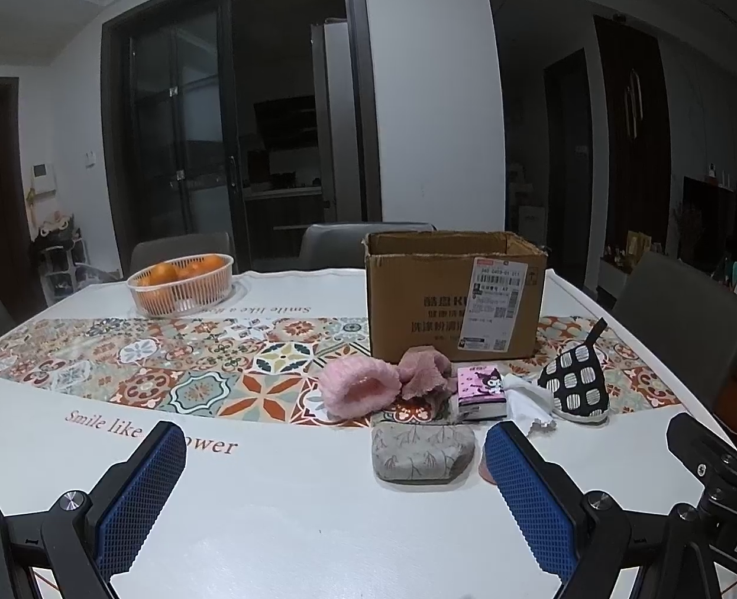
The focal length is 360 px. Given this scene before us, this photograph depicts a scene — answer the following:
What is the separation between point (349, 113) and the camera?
1.618 m

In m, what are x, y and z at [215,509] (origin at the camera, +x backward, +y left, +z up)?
(-0.256, 0.130, -0.181)

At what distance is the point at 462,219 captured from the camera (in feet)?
5.396

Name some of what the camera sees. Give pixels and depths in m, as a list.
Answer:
- pink tissue pack (482, 392): 0.366 m
- table (316, 558): 0.220 m
- black-and-white pointed pouch (579, 383): 0.346 m
- grey patterned pouch (423, 454): 0.291 m
- white cloth (529, 407): 0.356 m
- open cardboard box (452, 298): 0.444 m

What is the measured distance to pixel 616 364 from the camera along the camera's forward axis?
0.449m

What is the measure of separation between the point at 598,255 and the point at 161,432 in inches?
119.74

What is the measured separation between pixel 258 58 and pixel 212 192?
7.535 feet

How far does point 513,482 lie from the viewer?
89 mm

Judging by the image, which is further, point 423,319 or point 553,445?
point 423,319

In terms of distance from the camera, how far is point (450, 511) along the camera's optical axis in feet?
0.851

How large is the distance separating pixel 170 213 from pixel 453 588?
2.159 meters

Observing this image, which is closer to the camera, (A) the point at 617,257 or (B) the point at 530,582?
(B) the point at 530,582

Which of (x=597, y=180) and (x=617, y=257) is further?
(x=597, y=180)

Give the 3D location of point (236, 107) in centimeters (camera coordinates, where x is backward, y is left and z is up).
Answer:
(-159.1, 65.0, 99.6)

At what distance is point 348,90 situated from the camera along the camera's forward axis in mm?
1580

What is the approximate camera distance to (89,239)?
1780 mm

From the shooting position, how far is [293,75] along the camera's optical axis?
10.519ft

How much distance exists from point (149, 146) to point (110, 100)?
412 millimetres
